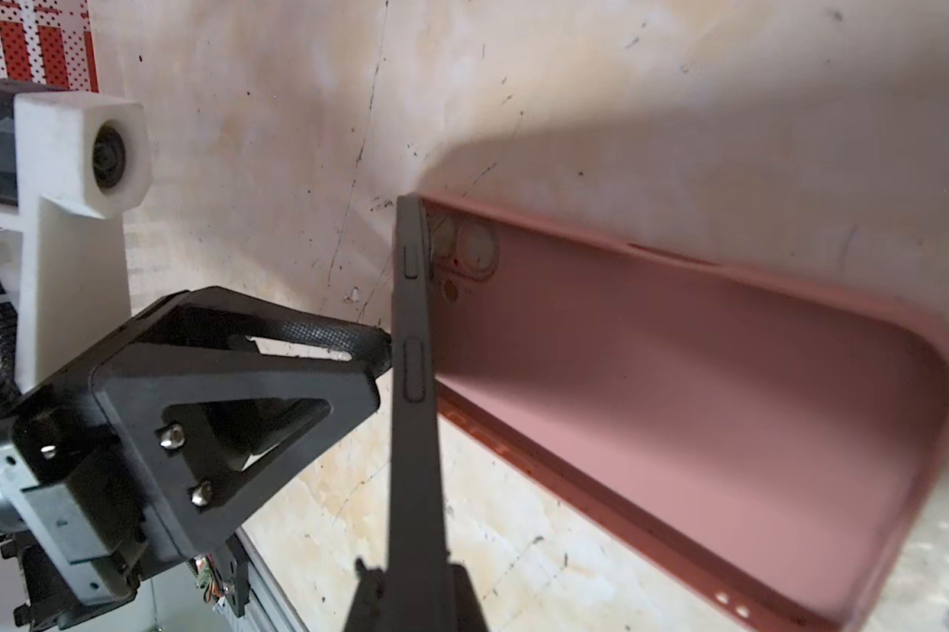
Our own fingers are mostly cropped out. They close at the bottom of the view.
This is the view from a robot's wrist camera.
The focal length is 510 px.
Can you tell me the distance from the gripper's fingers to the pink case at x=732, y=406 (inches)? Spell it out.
three inches
